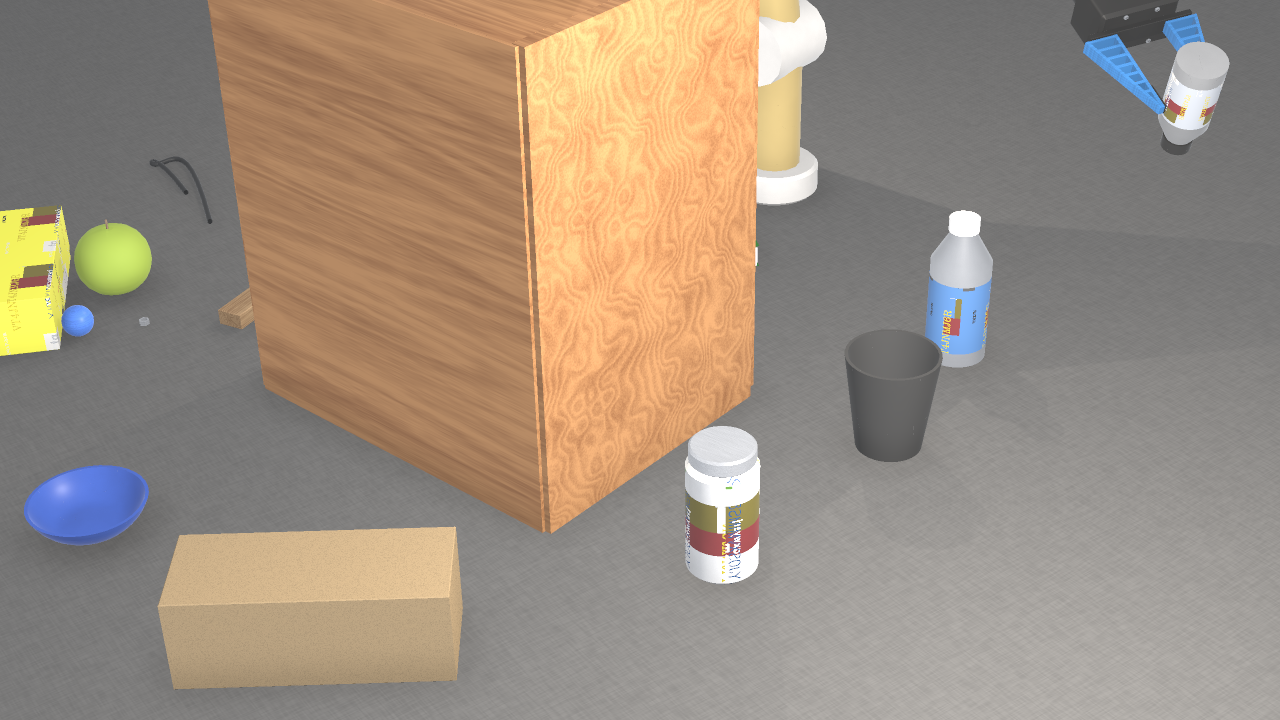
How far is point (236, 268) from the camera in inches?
81.76

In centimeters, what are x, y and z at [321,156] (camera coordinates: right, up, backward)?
(-27.6, 17.6, -164.1)

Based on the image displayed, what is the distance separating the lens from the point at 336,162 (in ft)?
5.35

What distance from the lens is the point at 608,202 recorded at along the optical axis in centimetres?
156.1

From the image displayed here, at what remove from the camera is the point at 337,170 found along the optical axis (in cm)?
163.4

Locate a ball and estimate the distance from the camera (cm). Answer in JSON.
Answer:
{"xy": [77, 320], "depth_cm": 193.8}

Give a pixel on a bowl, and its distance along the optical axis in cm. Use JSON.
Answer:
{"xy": [87, 504], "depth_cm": 169.9}

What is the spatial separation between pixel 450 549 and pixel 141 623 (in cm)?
27.7

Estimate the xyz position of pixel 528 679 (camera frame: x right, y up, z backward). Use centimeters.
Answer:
(-8.8, -25.2, -149.5)

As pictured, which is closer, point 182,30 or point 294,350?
point 294,350

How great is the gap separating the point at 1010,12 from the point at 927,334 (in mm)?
946

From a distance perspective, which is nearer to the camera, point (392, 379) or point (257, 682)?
point (257, 682)

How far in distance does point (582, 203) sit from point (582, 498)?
11.29 inches

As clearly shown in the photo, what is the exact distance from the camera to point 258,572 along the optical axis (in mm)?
1480

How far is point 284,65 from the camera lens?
63.83 inches

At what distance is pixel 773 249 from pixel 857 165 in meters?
0.24

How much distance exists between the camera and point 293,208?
1.70 metres

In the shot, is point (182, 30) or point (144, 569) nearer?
point (144, 569)

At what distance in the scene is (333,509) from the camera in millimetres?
1693
